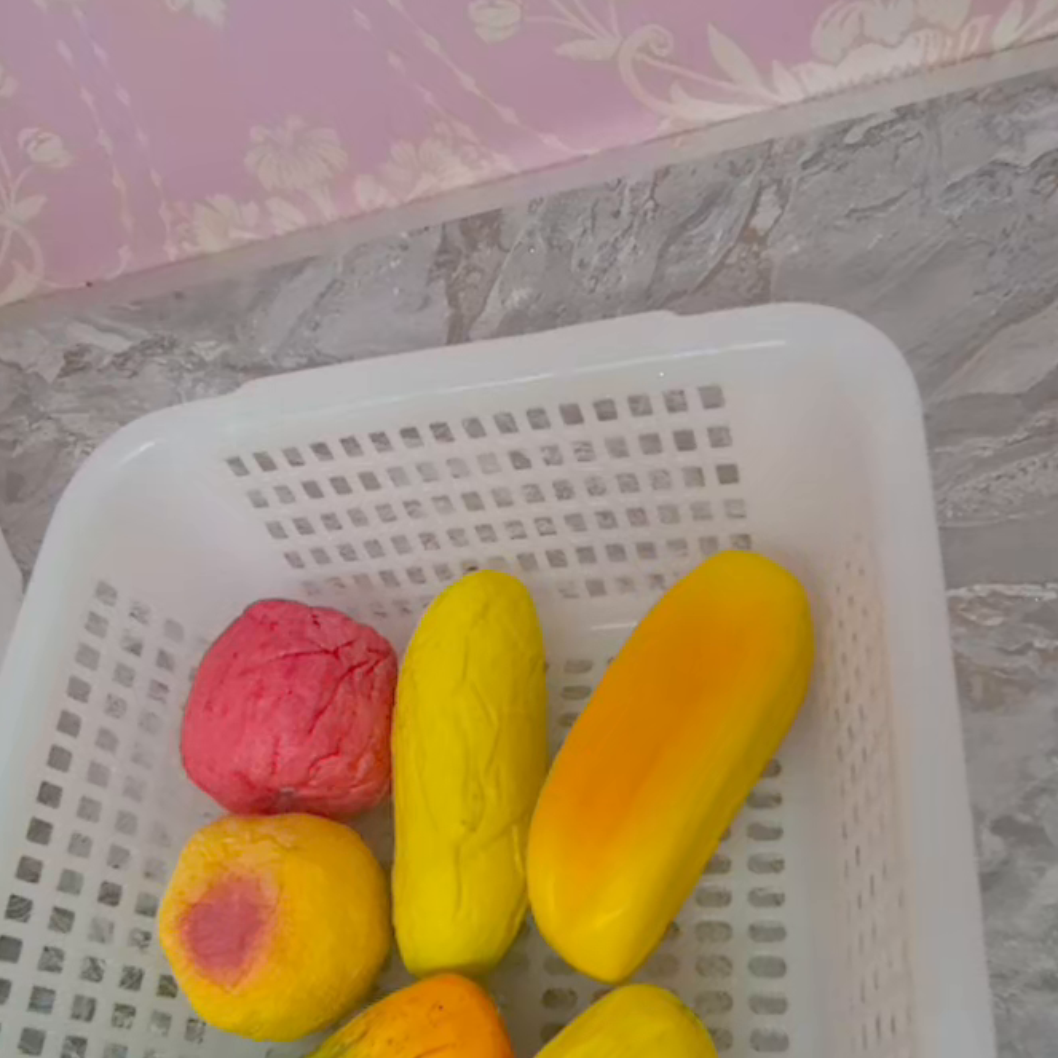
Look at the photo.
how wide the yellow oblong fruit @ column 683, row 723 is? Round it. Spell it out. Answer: five centimetres
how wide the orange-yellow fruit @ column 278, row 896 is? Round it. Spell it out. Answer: seven centimetres
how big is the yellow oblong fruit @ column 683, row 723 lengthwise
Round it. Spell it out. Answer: twelve centimetres
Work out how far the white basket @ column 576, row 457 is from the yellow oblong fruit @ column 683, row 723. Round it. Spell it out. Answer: eight centimetres
